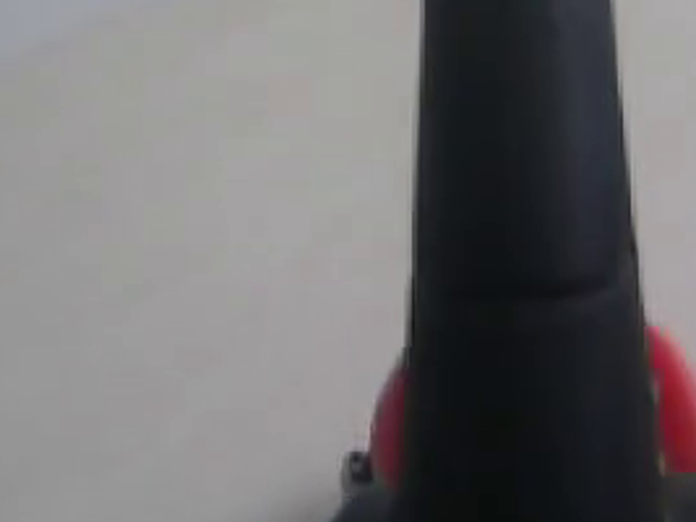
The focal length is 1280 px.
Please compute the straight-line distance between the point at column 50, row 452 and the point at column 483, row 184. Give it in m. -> 0.336
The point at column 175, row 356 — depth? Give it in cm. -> 42.9
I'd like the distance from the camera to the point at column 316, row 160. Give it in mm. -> 494
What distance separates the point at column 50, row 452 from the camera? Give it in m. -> 0.406
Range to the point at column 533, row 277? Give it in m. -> 0.087
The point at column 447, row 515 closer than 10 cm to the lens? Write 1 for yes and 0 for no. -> 1
